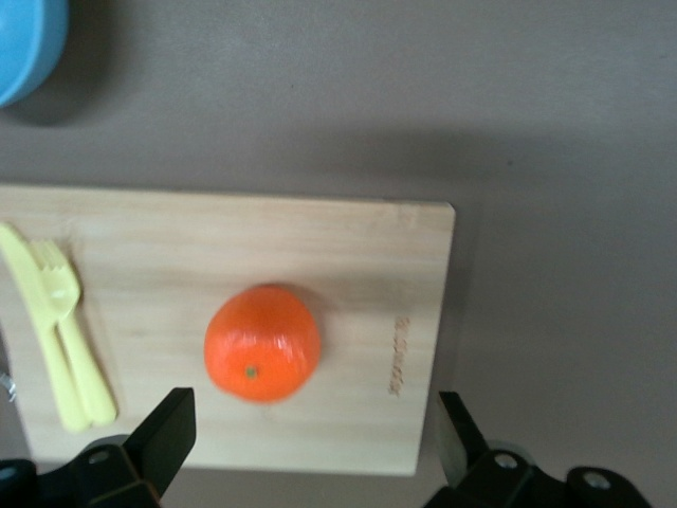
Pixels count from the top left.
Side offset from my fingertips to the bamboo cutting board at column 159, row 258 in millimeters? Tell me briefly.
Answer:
Close to 116 millimetres to the left.
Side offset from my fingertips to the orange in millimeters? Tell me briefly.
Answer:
Close to 38 millimetres to the left.
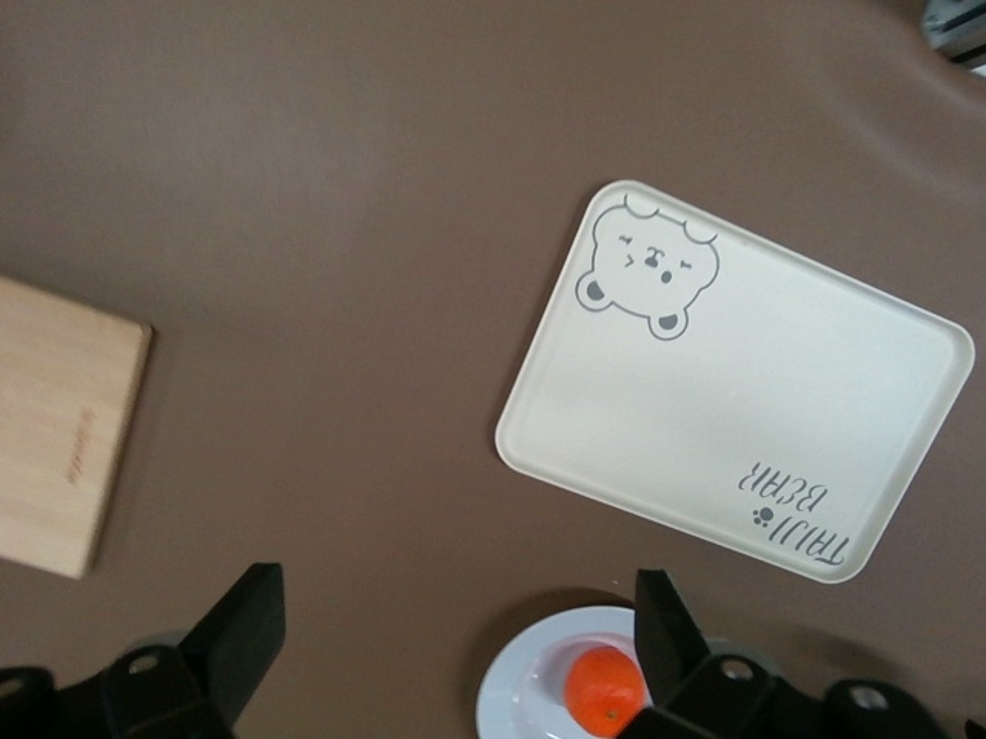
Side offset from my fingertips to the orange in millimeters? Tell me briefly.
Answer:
Close to 104 millimetres to the right.
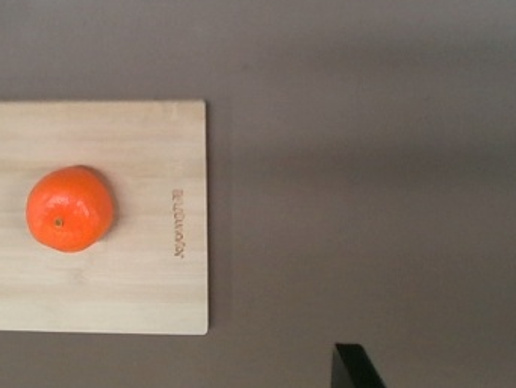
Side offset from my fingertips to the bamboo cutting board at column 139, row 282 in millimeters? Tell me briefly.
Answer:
Close to 47 millimetres to the left.
